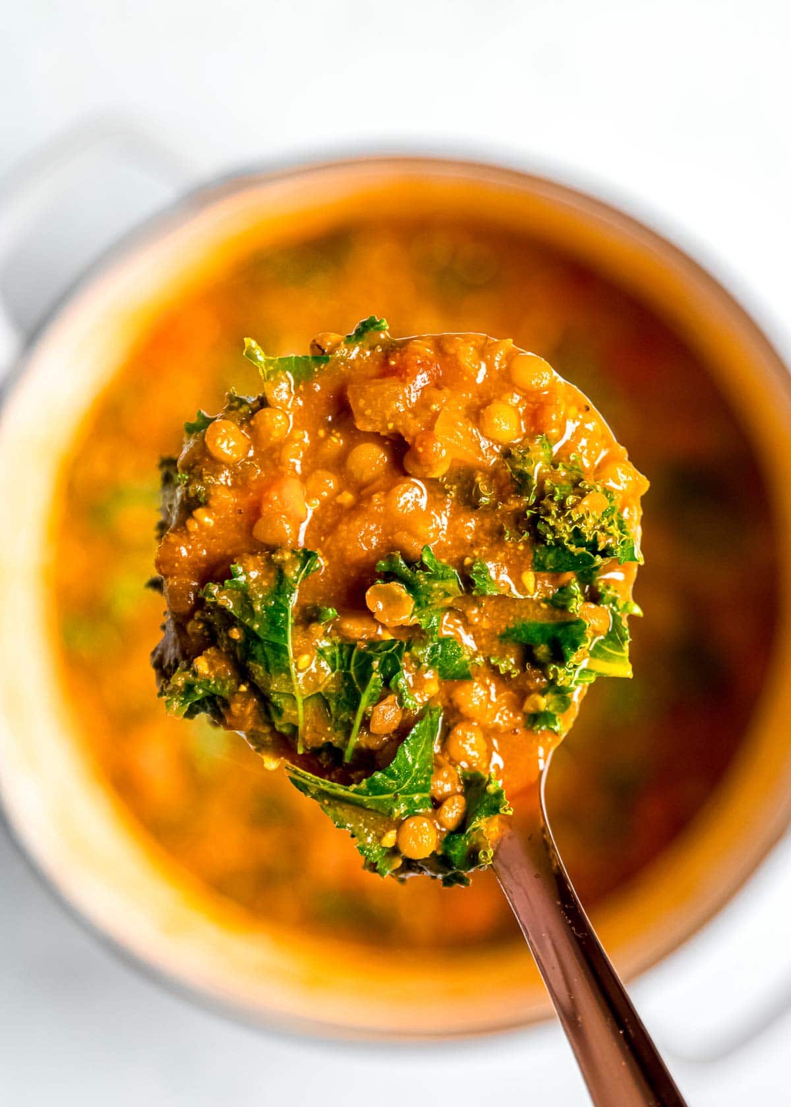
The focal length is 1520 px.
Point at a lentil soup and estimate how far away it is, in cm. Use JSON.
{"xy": [617, 729], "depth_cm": 45.9}
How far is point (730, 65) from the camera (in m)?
0.442
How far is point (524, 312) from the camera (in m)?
0.449
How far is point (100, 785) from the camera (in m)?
0.454
